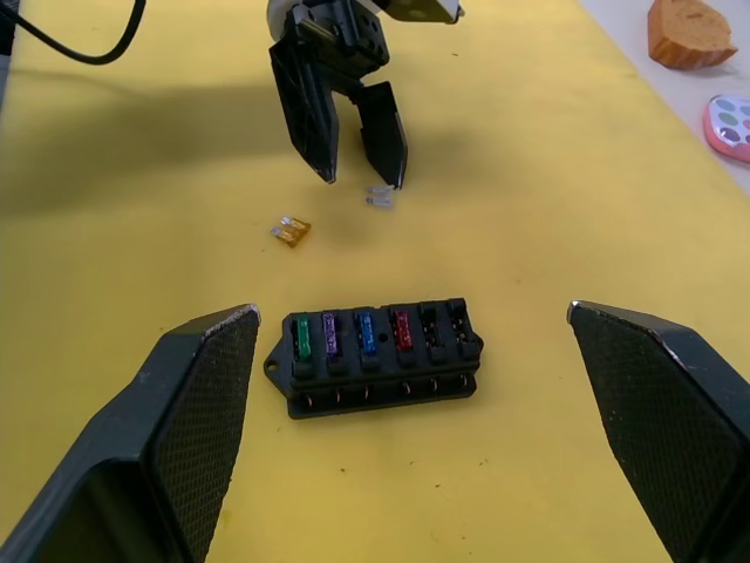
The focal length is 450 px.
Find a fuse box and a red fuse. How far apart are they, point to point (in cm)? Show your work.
Fuse box: pixel (340, 360), depth ~ 20.1 cm
Red fuse: pixel (404, 345), depth ~ 20.9 cm
Offset in the image plane ~ 3.0 cm
Depth offset = 20.9 - 20.1 = 0.8 cm
Straight-line distance = sqrt(offset in the image plane**2 + depth offset**2) = sqrt(3.0**2 + 0.8**2) = 3.1 cm
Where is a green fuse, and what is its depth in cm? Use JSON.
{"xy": [302, 325], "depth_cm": 20.9}
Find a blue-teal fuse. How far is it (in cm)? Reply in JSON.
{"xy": [366, 319], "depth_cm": 21.4}
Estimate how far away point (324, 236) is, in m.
0.266
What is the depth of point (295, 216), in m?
0.271
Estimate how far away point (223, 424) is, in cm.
7.9
